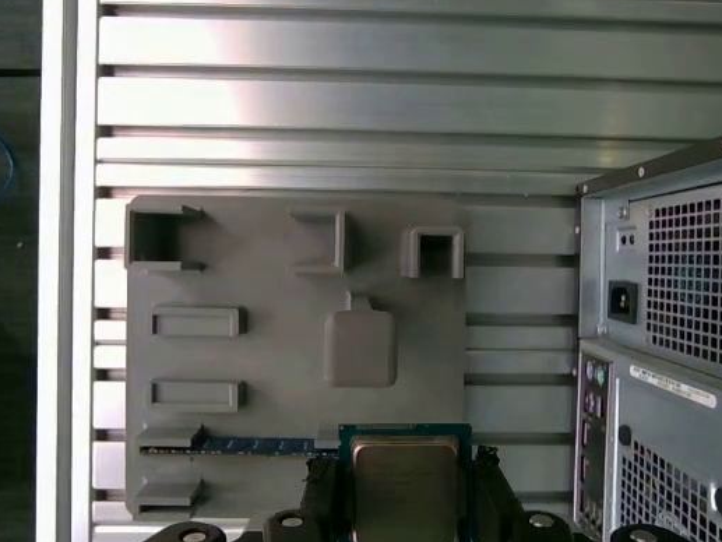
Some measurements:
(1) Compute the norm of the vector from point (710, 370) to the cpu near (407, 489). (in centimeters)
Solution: 17.1 cm.
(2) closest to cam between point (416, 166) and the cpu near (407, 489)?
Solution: The cpu near (407, 489).
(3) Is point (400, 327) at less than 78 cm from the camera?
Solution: Yes.
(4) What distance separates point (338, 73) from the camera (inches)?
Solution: 14.3 in.
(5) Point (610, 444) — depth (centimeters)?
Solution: 30.6 cm.
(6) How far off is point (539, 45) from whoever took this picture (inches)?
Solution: 14.2 in.
